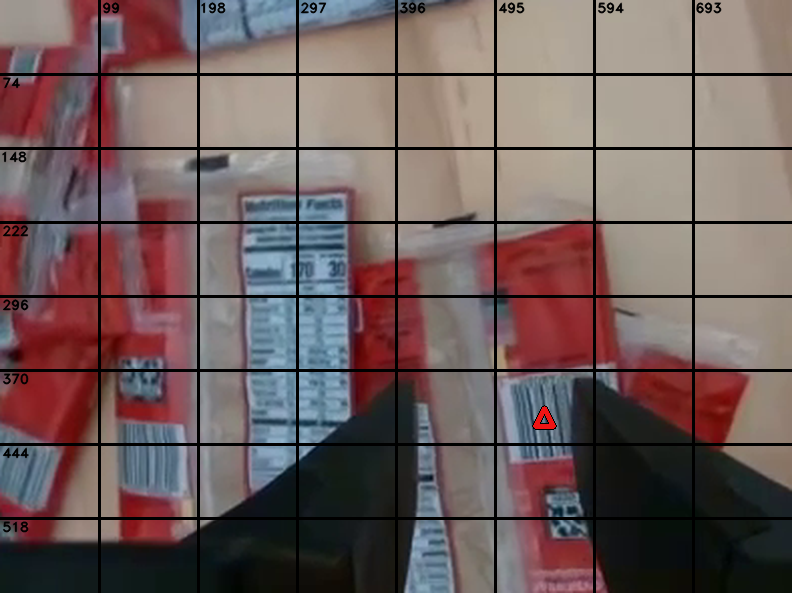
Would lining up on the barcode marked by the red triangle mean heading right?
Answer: Yes
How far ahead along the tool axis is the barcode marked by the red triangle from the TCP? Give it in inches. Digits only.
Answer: 3.4
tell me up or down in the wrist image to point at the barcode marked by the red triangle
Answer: down
